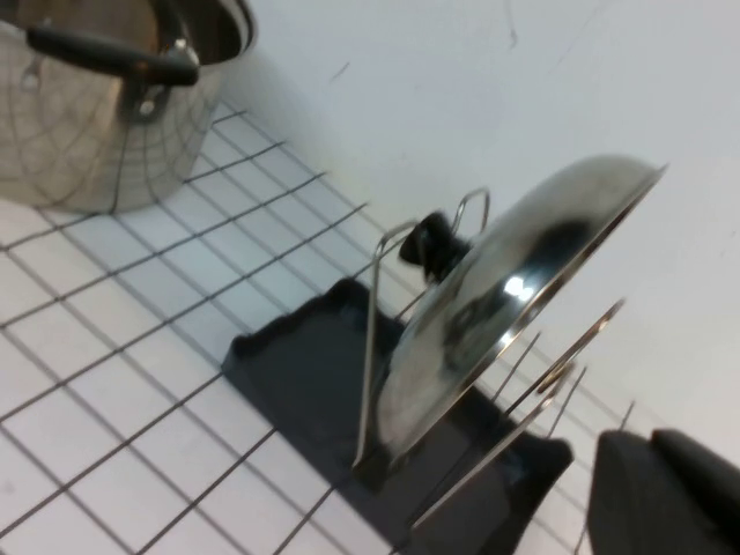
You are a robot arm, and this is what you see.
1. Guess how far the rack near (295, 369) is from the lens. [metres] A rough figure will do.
Approximately 0.47 metres.
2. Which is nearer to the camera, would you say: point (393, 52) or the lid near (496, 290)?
The lid near (496, 290).
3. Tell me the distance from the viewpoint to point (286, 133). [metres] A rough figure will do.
Approximately 0.67 metres.
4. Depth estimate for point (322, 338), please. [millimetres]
Approximately 502 millimetres.
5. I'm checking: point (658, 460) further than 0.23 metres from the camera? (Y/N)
N.
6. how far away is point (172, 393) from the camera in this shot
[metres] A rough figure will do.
Approximately 0.41 metres.
